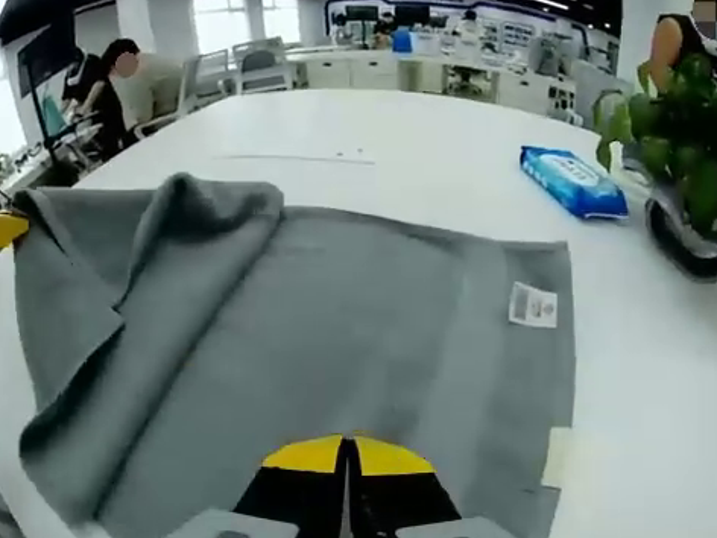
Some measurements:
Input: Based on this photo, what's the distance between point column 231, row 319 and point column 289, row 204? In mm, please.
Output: 179
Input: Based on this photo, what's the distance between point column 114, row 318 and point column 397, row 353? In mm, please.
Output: 227
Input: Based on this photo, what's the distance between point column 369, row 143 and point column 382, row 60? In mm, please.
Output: 2128
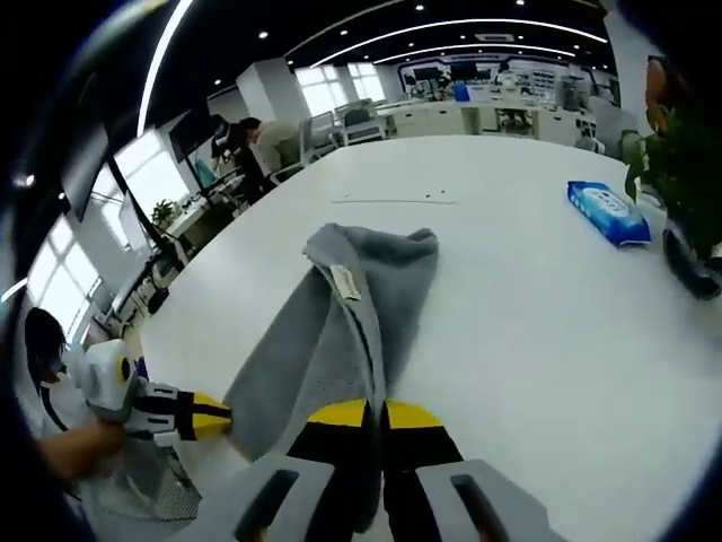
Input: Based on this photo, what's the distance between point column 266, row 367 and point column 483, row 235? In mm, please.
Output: 329
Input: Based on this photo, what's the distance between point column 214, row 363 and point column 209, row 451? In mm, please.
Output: 133
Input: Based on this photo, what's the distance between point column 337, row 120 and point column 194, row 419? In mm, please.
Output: 2888
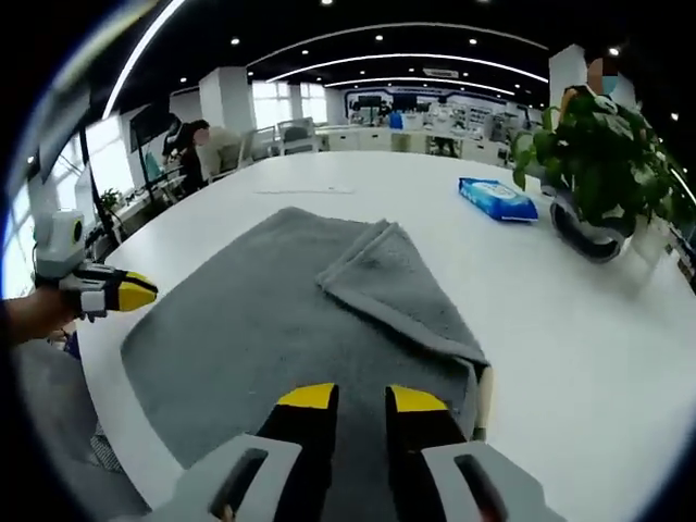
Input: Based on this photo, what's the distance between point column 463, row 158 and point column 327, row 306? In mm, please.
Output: 2525
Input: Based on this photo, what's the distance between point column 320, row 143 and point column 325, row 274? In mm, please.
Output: 2734
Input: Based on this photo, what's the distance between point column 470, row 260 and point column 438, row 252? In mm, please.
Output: 41
